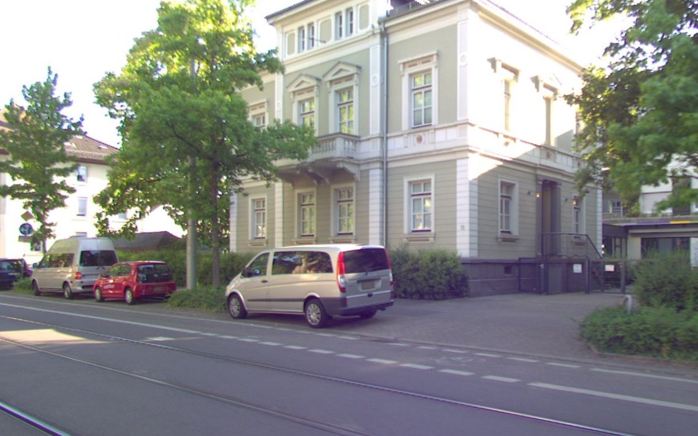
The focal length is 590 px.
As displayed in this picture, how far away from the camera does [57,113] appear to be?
98.5 ft

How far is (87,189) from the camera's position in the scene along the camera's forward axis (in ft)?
179

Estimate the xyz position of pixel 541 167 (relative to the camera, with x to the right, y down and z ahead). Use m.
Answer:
(7.48, -1.93, 22.34)

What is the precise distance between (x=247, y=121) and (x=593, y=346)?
13102mm

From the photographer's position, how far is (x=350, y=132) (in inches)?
918

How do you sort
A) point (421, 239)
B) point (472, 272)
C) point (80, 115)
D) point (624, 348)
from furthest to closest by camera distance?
point (80, 115)
point (421, 239)
point (472, 272)
point (624, 348)

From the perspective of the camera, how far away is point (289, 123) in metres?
21.0

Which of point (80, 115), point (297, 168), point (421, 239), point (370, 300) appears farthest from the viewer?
point (80, 115)

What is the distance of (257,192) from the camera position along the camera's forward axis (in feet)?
90.0

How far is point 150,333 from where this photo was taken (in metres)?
12.7

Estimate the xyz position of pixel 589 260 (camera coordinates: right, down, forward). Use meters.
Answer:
(9.52, 1.62, 22.49)

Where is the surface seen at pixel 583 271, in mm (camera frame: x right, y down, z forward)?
(8636, 1899, 20936)

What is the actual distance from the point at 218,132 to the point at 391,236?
7.31 metres

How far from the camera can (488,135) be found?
2008 centimetres

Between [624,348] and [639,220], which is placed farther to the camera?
[639,220]

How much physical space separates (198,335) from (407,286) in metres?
7.97

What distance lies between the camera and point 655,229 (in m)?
34.1

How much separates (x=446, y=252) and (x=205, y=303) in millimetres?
7500

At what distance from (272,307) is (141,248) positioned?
22.3 m

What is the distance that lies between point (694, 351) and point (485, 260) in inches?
443

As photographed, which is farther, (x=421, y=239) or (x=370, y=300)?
(x=421, y=239)

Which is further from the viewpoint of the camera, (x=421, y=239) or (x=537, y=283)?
(x=537, y=283)

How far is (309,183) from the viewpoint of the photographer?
2449cm
